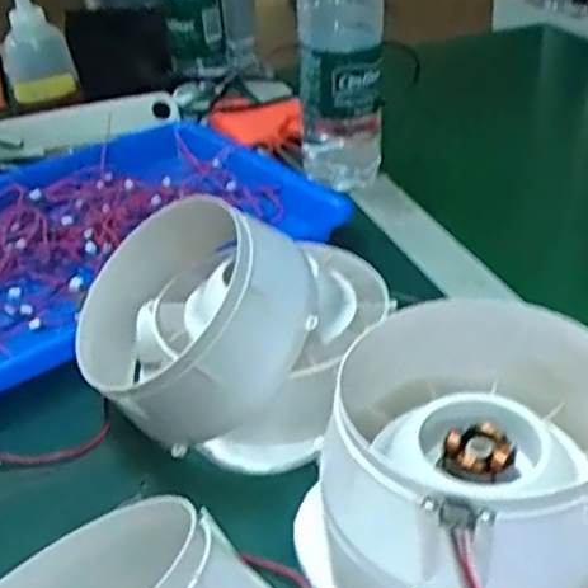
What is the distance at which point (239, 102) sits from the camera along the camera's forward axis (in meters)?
0.754

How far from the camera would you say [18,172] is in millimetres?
656

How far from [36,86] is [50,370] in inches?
13.97

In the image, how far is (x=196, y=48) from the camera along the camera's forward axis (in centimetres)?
87.3

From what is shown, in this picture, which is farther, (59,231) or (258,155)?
(258,155)

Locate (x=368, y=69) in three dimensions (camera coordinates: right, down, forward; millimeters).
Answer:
(56, -168, 600)

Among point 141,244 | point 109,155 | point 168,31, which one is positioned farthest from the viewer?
point 168,31

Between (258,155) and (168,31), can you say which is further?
(168,31)

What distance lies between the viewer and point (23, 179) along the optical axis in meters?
0.636

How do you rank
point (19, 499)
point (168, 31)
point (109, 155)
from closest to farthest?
1. point (19, 499)
2. point (109, 155)
3. point (168, 31)

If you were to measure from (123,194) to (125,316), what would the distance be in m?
0.175

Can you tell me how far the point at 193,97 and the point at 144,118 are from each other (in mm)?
51

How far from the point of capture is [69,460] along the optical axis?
0.431m

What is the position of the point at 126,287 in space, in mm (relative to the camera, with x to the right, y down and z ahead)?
(-97, -4, 471)

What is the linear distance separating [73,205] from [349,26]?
258mm

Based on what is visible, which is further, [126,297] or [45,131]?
[45,131]

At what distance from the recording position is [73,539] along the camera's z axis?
0.321 m

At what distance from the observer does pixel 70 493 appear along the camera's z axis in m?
0.420

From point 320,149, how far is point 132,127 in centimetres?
19.1

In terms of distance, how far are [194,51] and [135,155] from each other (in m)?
0.237

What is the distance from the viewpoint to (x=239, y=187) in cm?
64.2

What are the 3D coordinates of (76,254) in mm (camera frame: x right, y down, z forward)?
(-154, -28, 579)

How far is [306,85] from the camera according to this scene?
0.616m
